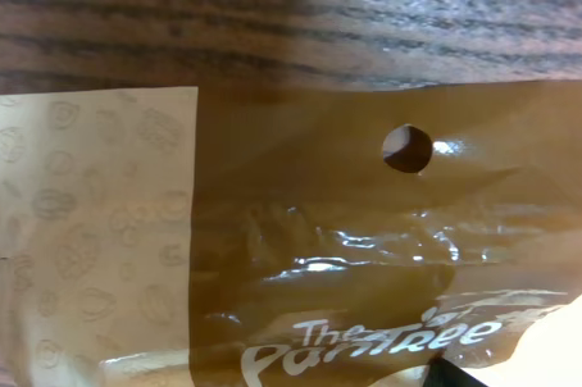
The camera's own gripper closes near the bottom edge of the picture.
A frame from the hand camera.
> Work out how the tool tip must move in its own frame to touch the packet at (239, 274). Report lengths in mm. Tell me briefly.
Approximately 3 mm left, 32 mm up and 7 mm back.
